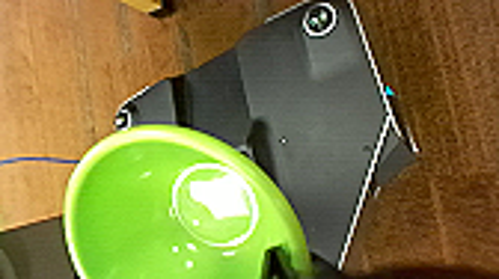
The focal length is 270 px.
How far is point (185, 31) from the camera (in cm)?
95.3
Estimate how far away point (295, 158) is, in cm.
46.8
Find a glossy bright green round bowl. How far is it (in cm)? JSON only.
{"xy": [179, 212], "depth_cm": 17.3}
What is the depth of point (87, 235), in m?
0.137
